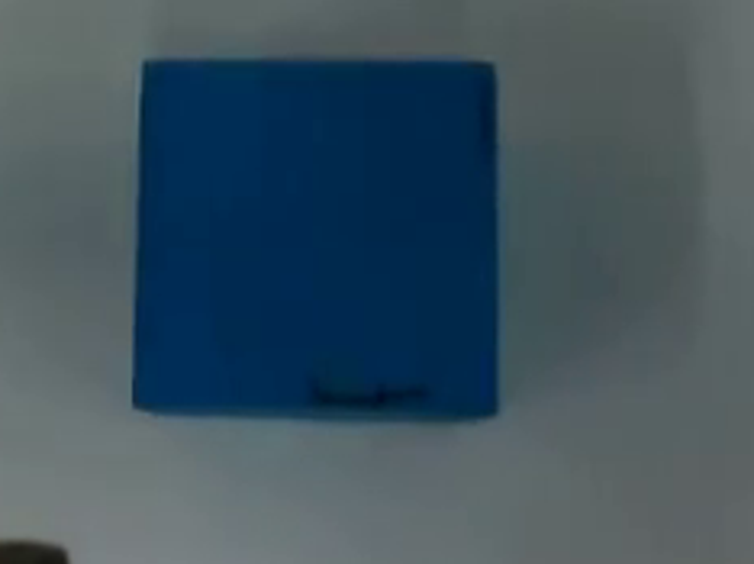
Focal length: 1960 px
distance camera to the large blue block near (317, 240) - 27 centimeters
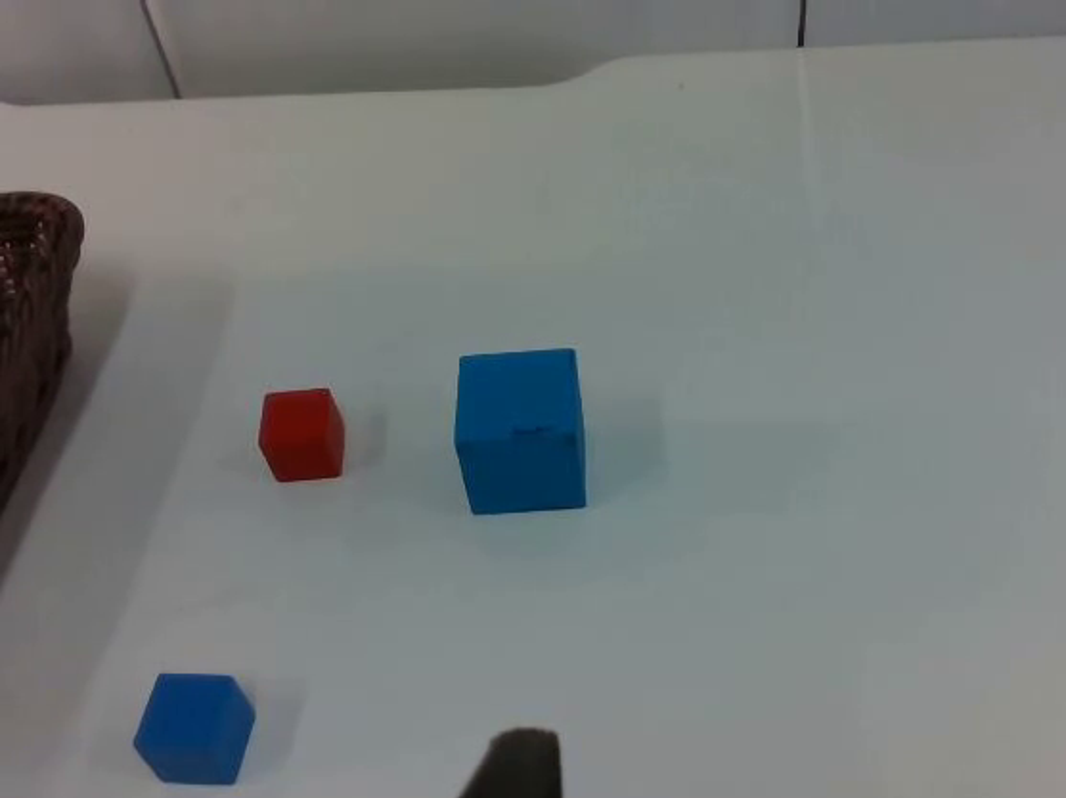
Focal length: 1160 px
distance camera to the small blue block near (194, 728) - 41 centimeters
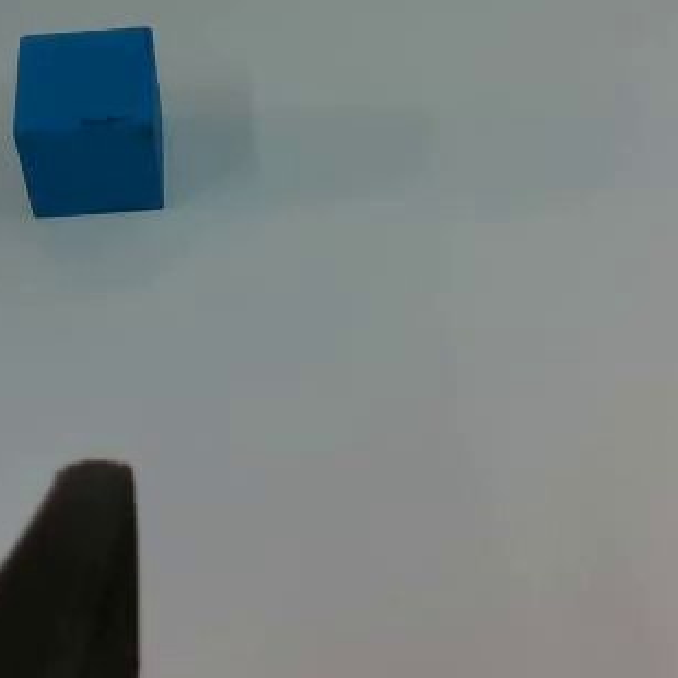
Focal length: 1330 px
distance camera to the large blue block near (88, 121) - 46 centimeters
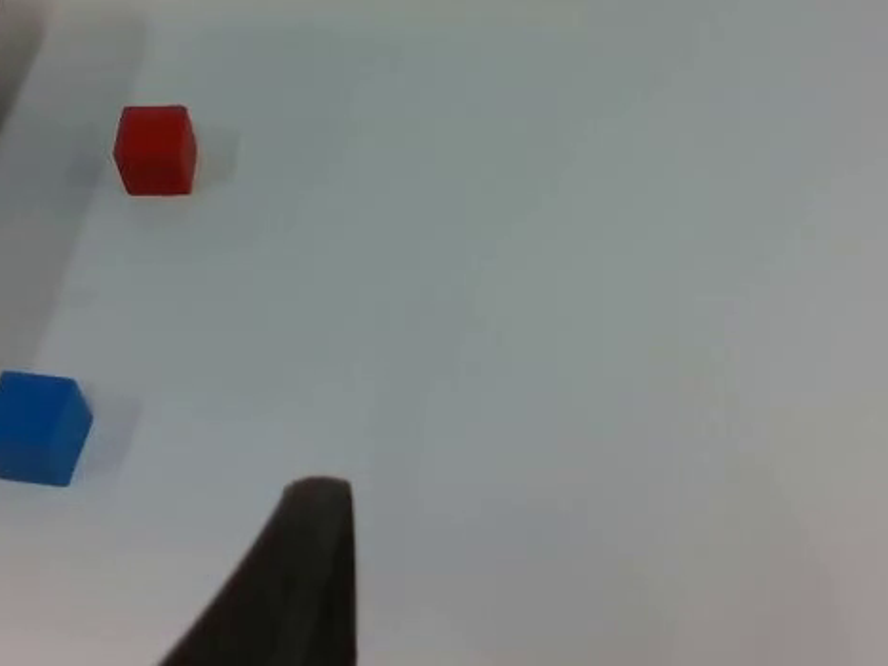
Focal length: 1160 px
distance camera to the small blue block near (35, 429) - 41 centimeters
